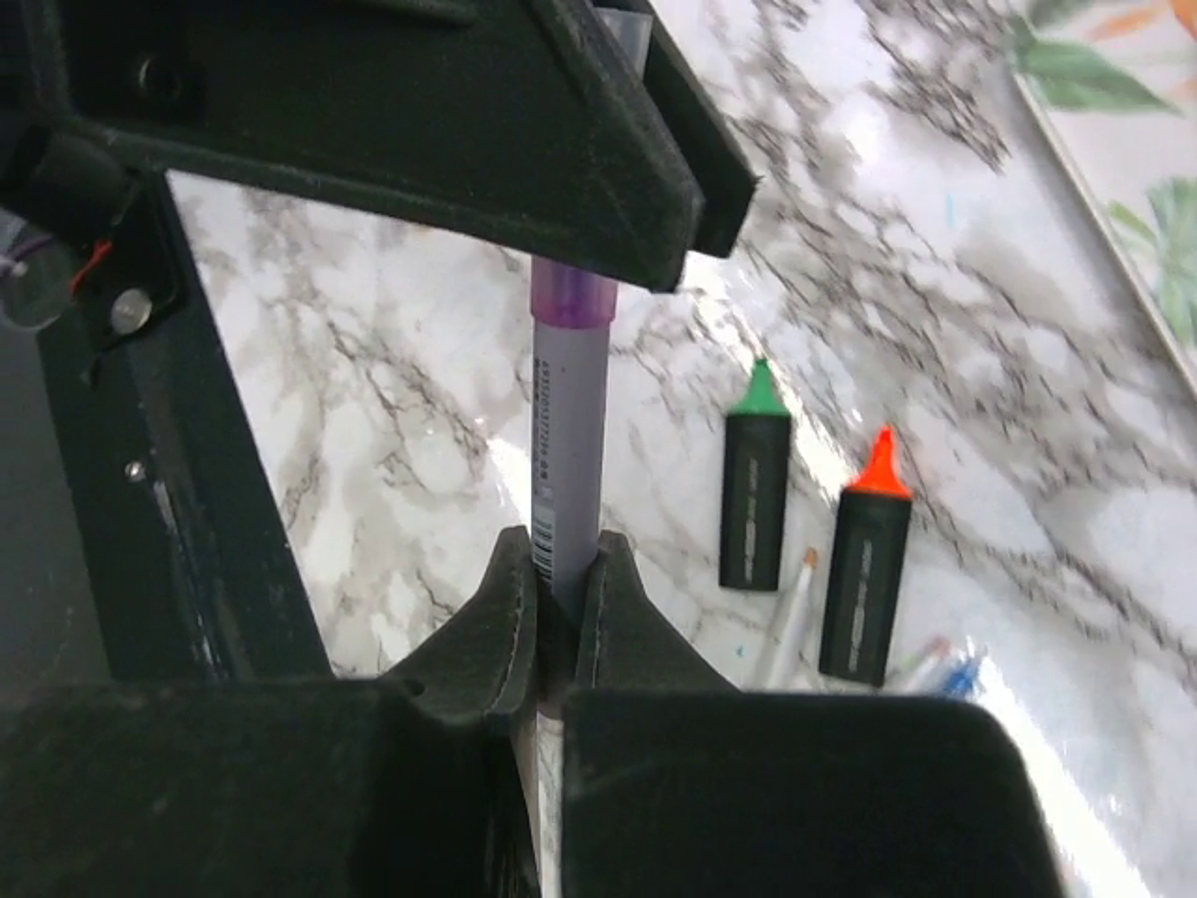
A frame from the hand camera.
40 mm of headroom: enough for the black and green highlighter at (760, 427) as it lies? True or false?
true
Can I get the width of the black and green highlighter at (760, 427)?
25 mm
